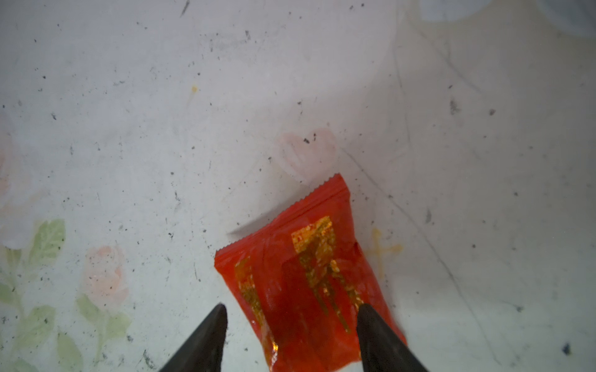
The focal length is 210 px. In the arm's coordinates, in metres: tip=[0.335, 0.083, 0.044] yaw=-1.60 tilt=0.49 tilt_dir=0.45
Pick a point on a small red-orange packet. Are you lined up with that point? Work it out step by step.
Small red-orange packet: pixel (303, 276)
Going straight down, the gripper lands at: (292, 309)
Offset right in the picture ≈ 0.006 m
Offset up in the picture ≈ 0.014 m
Picture right, in the arm's axes = (cos(yaw), sin(yaw)) = (cos(-1.60), sin(-1.60)) = (-0.029, -1.000)
Picture up, in the arm's axes = (-sin(yaw), cos(yaw)) = (1.000, -0.029)
Move = offset right * picture right + offset up * picture up = 0.006 * (-0.029, -1.000) + 0.014 * (1.000, -0.029) = (0.014, -0.006) m
New position = tip + move = (0.335, 0.083) + (0.014, -0.006) = (0.349, 0.077) m
Distance to move = sqrt(0.014^2 + (-0.006)^2) = 0.015 m
Lined up (within 0.02 m)? 0.015 < 0.02, so yes
